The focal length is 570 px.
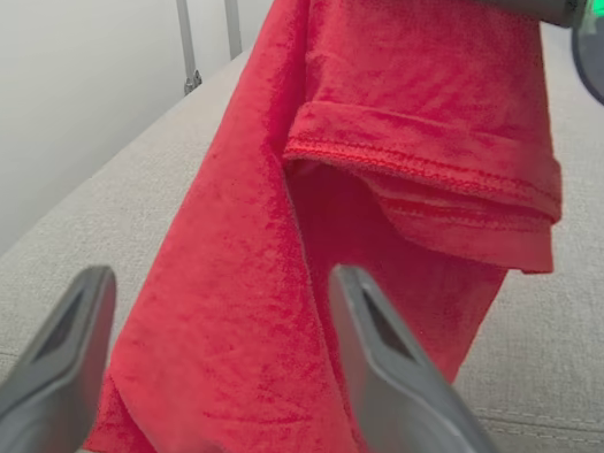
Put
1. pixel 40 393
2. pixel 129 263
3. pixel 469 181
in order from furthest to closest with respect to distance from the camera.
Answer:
pixel 129 263 > pixel 469 181 > pixel 40 393

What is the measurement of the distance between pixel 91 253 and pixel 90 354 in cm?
32.7

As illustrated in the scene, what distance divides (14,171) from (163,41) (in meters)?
0.646

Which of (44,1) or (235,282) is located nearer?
(235,282)

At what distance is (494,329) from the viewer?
0.301 metres

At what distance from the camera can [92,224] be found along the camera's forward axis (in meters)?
0.426

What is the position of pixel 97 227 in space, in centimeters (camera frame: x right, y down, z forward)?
(-15.8, 0.0, 42.1)

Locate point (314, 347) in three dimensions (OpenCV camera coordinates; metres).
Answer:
(0.004, 0.037, 0.170)

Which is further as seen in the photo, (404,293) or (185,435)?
(404,293)

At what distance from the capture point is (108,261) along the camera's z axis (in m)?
0.379

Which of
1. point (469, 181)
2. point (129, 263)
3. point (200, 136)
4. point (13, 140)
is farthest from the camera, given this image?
point (13, 140)

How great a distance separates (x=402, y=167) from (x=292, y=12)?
0.065 meters

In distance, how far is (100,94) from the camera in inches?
41.29

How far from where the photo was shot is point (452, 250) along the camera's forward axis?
180mm

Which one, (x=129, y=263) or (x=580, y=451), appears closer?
(x=580, y=451)

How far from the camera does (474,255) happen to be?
0.179 meters

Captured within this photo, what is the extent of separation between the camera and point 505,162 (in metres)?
0.169

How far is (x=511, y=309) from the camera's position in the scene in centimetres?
30.9

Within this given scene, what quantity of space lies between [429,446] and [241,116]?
139 mm

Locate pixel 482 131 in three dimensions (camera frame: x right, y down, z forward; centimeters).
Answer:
(5.2, -2.8, 17.1)

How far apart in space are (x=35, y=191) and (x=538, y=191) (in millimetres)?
849

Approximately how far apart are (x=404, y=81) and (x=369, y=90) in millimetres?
10

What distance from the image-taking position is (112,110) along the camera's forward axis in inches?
43.14
